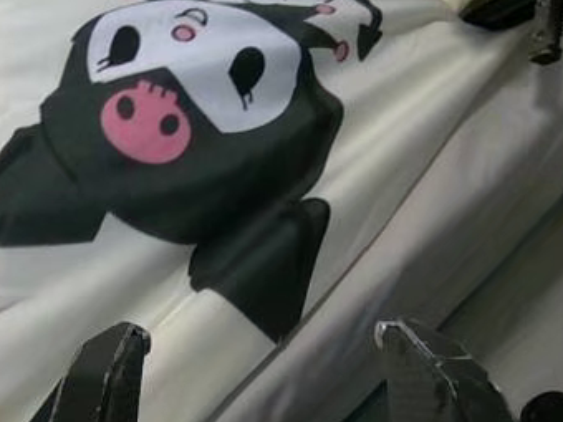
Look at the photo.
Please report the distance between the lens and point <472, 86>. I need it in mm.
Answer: ~376 mm
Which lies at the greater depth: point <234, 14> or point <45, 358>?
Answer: Point <234, 14>
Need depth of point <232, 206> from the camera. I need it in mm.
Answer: ~316 mm
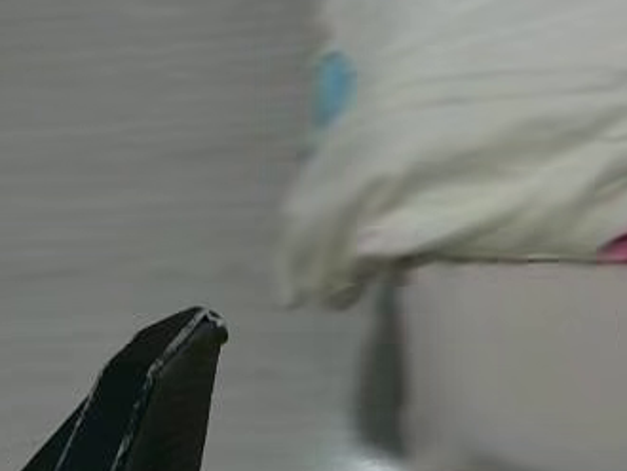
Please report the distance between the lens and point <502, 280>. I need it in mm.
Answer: ~423 mm
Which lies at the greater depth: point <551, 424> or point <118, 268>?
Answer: Point <118, 268>
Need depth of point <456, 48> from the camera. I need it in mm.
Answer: ~456 mm
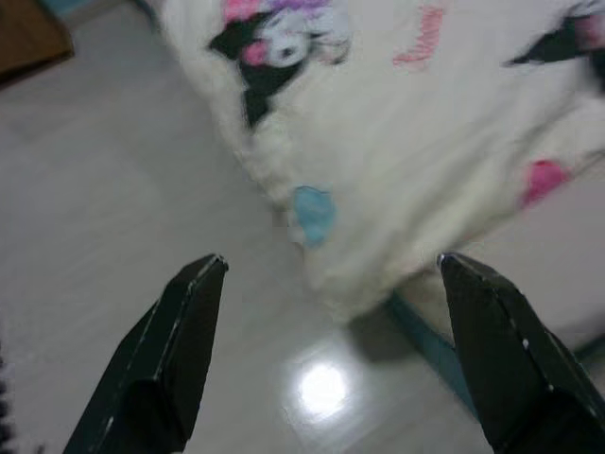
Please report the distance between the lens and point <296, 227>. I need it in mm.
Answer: ~549 mm
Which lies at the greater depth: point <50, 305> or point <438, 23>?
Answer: Point <50, 305>
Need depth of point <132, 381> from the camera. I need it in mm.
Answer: ~64 mm
